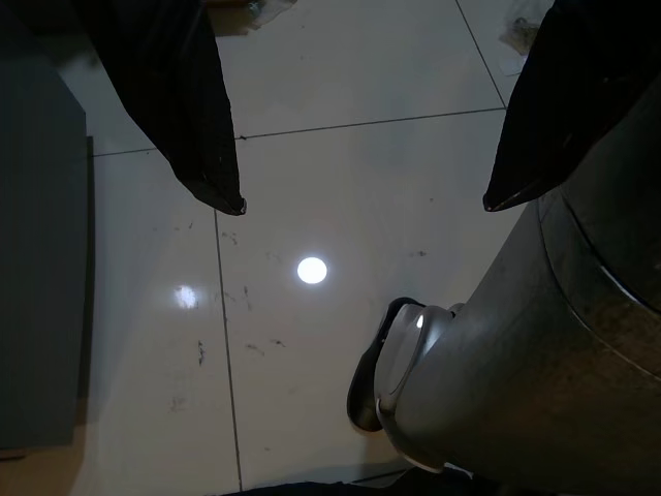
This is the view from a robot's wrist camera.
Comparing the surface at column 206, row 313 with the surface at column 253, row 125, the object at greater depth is the surface at column 253, row 125.
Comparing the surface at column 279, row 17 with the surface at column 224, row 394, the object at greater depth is the surface at column 279, row 17.
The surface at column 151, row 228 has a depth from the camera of 66.1 cm.
